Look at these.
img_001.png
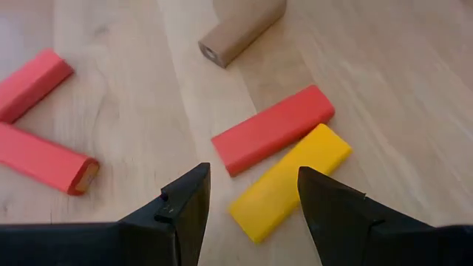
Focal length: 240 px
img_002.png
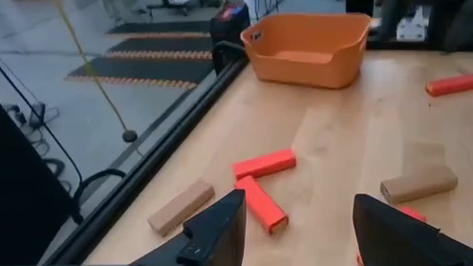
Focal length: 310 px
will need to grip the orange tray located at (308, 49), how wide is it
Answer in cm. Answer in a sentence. The estimated width of the orange tray located at (308, 49) is 19.7 centimetres.
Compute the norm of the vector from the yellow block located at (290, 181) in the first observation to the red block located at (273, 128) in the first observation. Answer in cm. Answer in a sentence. The segment joining the yellow block located at (290, 181) in the first observation and the red block located at (273, 128) in the first observation has a length of 3.3 centimetres.
